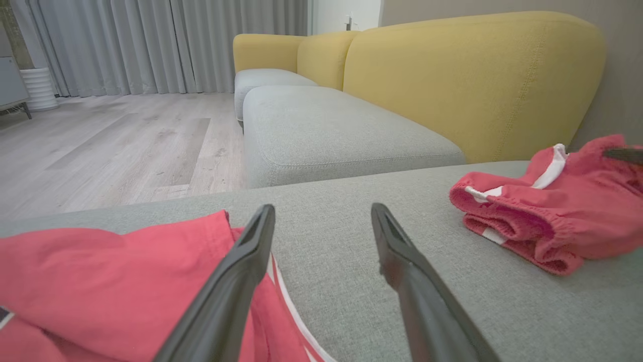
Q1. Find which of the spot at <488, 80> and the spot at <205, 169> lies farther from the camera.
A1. The spot at <205, 169>.

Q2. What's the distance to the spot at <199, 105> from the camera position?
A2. About 2.44 m.

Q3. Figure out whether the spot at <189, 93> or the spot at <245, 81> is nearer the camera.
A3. The spot at <245, 81>.

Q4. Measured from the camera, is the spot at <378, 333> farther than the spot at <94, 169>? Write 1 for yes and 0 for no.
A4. 0

